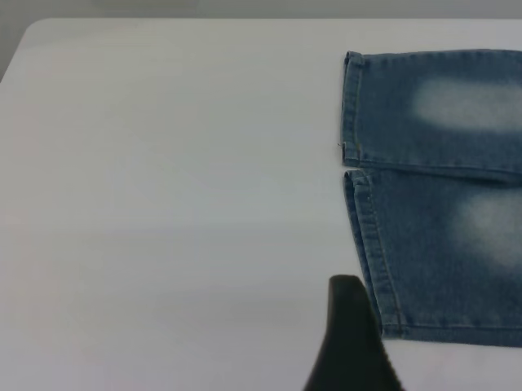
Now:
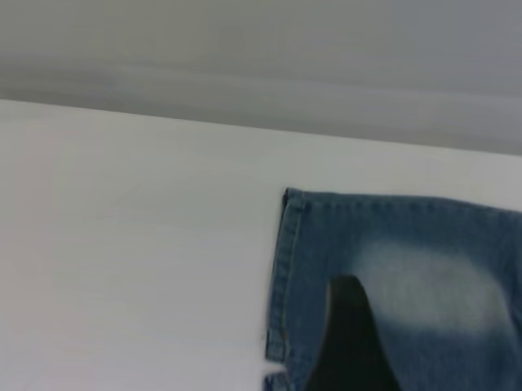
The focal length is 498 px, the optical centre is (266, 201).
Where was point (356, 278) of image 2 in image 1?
[417, 106]
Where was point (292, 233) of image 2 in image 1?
[356, 82]
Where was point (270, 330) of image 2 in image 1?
[344, 144]
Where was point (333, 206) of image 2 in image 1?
[390, 60]
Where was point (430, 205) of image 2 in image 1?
[478, 53]
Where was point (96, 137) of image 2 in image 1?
[186, 35]
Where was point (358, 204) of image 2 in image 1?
[412, 58]
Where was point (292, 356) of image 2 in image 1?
[366, 158]
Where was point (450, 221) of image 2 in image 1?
[499, 61]
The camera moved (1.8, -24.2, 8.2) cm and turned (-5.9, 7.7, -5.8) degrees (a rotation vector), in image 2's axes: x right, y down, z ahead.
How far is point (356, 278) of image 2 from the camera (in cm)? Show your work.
In image 1: (417, 106)
Lens distortion: small
Without the rotation = (417, 106) rotated by (5.9, -7.7, 5.8) degrees = (360, 68)
Shift in y = 68 - 278 = -210 px
Pixels from centre = 68 - 201 = -133 px
Depth = (focal length * move down - pixels from centre * move ahead) / shift = (498 * (-24.2) - (-133) * 8.2) / (-210) = (-12051.6 - (-1090.6)) / (-210) = -10961 / (-210) = 52.2 cm
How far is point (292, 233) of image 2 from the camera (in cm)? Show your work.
In image 1: (356, 82)
Lens distortion: small
Without the rotation = (356, 82) rotated by (5.9, -7.7, 5.8) degrees = (304, 35)
Shift in y = 35 - 233 = -198 px
Pixels from centre = 35 - 201 = -166 px
Depth = (focal length * move down - pixels from centre * move ahead) / shift = (498 * (-24.2) - (-166) * 8.2) / (-198) = (-12051.6 - (-1361.2)) / (-198) = -10690.4 / (-198) = 54.0 cm
